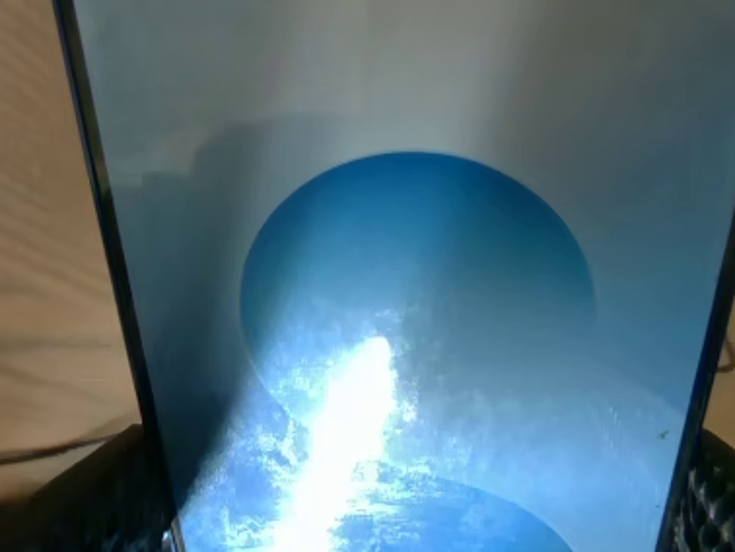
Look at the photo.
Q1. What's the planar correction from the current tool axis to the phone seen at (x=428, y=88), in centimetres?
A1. 0.1 cm right and 5.7 cm up to line up with the phone.

